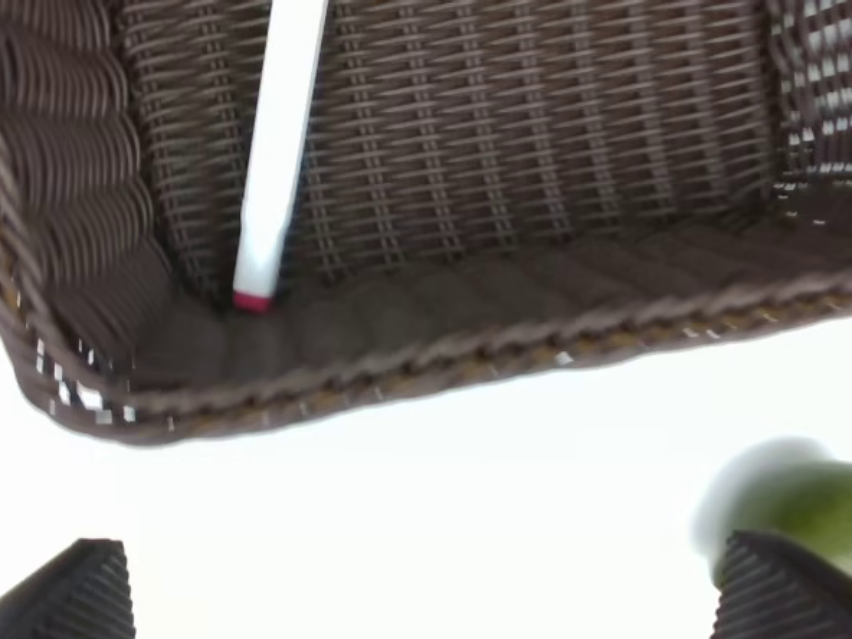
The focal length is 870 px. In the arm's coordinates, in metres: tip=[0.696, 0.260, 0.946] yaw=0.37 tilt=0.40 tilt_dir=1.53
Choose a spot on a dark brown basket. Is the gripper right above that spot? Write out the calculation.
Dark brown basket: pixel (546, 186)
Where the gripper would land: (320, 416)
Gap right in the image: about 0.080 m
Gap up in the image: about 0.080 m
Image right, in the arm's axes = (cos(yaw), sin(yaw)) = (cos(0.37), sin(0.37)) = (0.932, 0.362)
Image up, in the arm's axes = (-sin(yaw), cos(yaw)) = (-0.362, 0.932)
Move = gap right * image right + gap up * image up = 0.080 * (0.932, 0.362) + 0.080 * (-0.362, 0.932) = (0.046, 0.104) m
Target = tip + move = (0.696, 0.260) + (0.046, 0.104) = (0.742, 0.364) m
Distance to move = sqrt(0.046^2 + 0.104^2) = 0.114 m
Lined up (within 0.02 m)? 0.114 >= 0.02, so no
